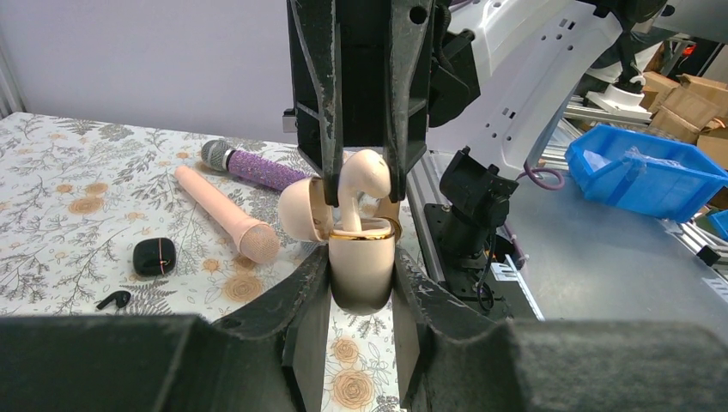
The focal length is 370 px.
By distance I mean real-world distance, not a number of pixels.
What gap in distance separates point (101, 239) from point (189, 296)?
0.499ft

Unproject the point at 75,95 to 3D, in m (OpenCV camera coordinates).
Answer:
(-0.543, -0.213, 0.682)

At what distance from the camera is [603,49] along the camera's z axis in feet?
1.264

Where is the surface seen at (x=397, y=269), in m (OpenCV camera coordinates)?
(0.010, 0.019, 0.118)

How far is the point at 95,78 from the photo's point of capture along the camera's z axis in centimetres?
66.7

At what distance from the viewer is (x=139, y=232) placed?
0.477 metres

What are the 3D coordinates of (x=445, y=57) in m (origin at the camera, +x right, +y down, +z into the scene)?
(0.061, -0.116, 0.280)

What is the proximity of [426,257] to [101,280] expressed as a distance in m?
0.404

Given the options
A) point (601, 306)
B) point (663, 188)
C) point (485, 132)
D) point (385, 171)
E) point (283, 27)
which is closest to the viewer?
point (385, 171)

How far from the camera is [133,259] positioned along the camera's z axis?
42.0 cm

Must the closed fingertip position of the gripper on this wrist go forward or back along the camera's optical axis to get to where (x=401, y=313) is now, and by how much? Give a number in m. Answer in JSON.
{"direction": "back", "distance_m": 0.054}

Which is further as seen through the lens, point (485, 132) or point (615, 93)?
point (615, 93)

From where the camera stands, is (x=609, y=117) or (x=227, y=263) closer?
(x=227, y=263)

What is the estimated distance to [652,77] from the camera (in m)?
3.598

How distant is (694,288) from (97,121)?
1.063m

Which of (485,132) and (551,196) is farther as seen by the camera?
(551,196)

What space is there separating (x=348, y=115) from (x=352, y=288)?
0.345 feet

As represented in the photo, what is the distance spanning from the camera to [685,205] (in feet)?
2.359

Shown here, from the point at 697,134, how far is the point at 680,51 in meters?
2.755

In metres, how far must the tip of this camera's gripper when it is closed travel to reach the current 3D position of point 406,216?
0.459

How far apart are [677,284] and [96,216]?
86.5 cm

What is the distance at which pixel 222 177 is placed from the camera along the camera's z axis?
1.983 ft

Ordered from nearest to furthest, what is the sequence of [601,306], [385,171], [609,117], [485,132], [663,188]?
[385,171] → [485,132] → [601,306] → [663,188] → [609,117]

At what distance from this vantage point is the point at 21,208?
476mm

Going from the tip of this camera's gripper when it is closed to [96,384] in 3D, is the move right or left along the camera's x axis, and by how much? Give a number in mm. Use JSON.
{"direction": "left", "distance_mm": 20}

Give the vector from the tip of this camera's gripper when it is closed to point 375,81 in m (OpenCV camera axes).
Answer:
(0.007, -0.084, 0.036)

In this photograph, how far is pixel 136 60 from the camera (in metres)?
0.654
